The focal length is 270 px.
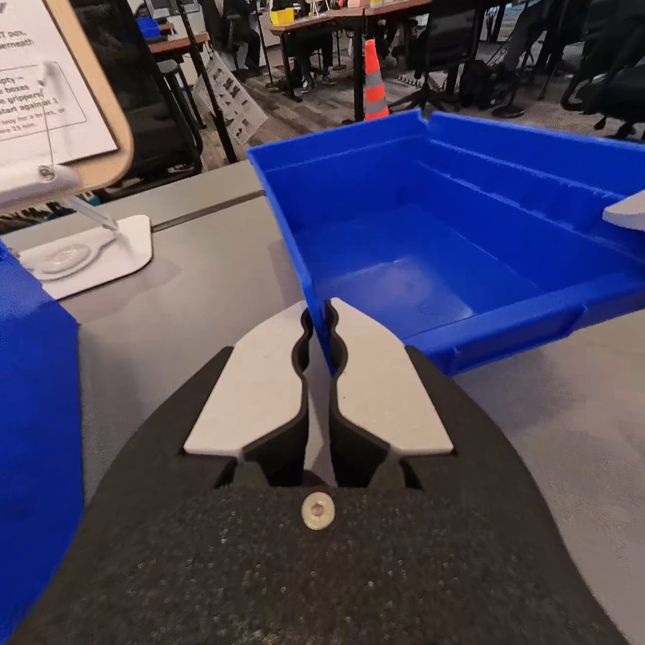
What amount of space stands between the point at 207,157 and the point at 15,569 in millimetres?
3183

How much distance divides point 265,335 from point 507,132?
0.263m

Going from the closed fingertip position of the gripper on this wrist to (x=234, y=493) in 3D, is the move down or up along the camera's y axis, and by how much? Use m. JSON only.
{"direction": "down", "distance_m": 0.042}

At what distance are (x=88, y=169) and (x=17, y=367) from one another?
0.195 m

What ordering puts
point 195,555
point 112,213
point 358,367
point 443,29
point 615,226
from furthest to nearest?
point 443,29 → point 112,213 → point 615,226 → point 358,367 → point 195,555

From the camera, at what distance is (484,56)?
11.442ft

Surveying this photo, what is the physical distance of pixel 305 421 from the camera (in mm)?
74

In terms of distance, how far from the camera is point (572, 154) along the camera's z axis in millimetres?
183

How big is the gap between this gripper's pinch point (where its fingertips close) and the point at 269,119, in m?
3.906

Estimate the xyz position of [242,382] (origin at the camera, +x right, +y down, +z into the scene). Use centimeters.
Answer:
(-2.4, 1.8, 8.0)

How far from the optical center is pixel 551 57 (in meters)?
2.520

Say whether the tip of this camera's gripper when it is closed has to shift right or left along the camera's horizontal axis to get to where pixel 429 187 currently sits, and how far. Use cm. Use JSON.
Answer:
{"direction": "right", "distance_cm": 12.9}

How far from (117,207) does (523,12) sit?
3943 mm

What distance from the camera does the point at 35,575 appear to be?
0.135 m

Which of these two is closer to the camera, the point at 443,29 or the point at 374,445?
the point at 374,445

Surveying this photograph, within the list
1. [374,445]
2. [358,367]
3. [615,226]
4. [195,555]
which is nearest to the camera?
[195,555]

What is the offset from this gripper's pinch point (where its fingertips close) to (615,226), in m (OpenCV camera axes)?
(0.185, -0.051, 0.026)

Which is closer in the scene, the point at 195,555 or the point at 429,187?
the point at 195,555

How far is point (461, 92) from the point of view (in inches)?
103.05

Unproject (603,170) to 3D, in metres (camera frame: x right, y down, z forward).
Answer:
(0.176, -0.095, 0.169)

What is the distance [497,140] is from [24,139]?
1.357 feet

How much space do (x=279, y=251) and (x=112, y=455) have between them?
10.27 inches

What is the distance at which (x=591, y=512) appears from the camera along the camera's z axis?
15.1cm

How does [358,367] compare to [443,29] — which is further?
[443,29]

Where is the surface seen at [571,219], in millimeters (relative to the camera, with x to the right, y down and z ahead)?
(177, -73, 192)

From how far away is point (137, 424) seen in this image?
22.1 cm

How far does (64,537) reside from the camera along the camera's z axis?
162 mm
